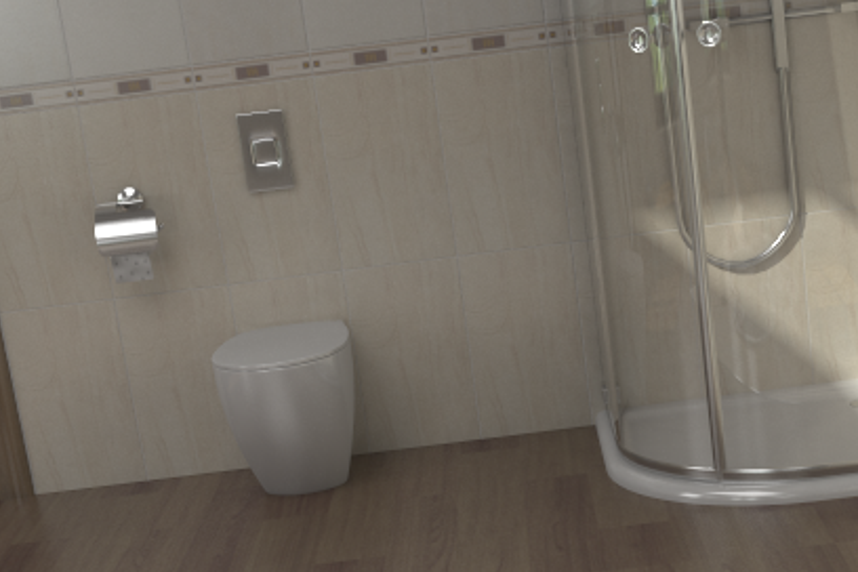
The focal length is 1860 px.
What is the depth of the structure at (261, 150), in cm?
480.6
